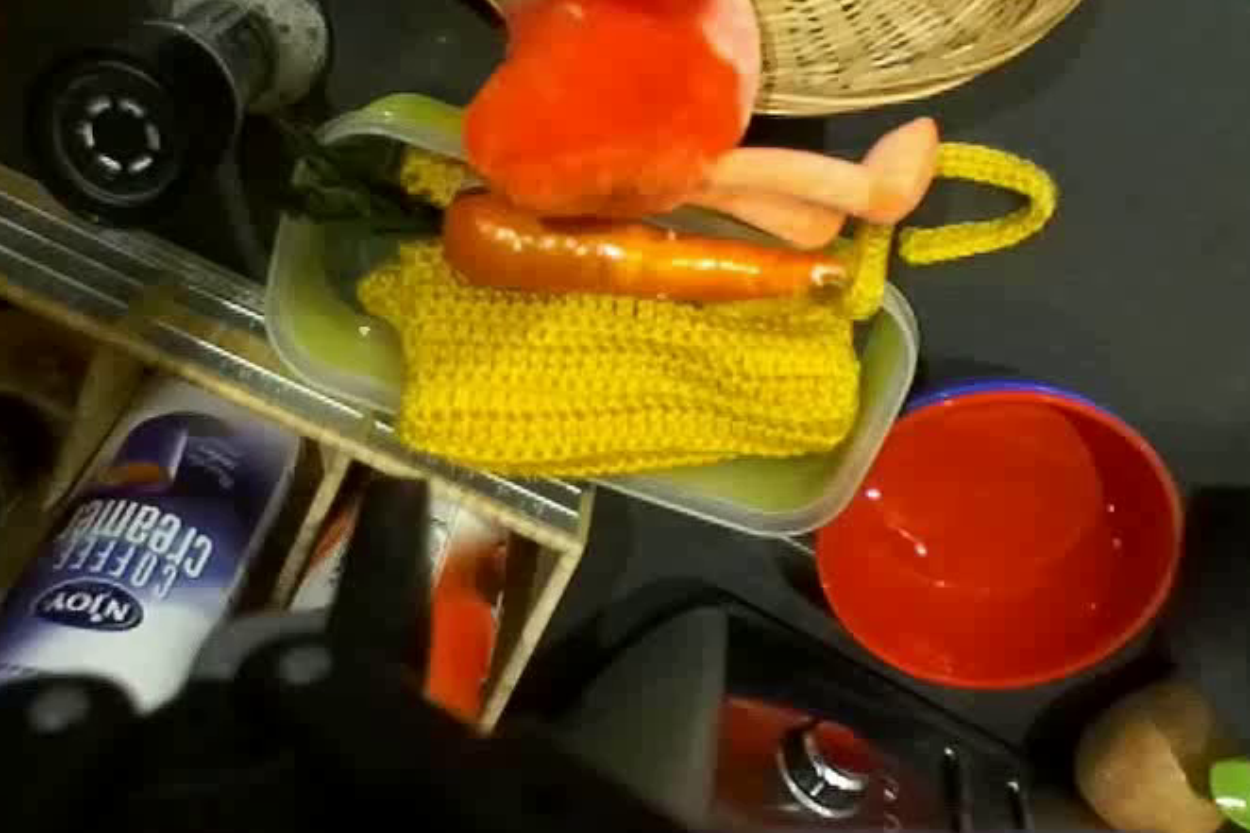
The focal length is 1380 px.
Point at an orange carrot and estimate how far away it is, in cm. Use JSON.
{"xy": [522, 252], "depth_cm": 47.2}
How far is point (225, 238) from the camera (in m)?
0.590
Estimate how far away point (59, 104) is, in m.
0.423
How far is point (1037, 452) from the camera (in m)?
0.575
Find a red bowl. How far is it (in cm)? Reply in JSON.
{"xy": [999, 548], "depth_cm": 60.1}
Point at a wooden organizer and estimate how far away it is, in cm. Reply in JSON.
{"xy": [17, 293], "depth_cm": 51.8}
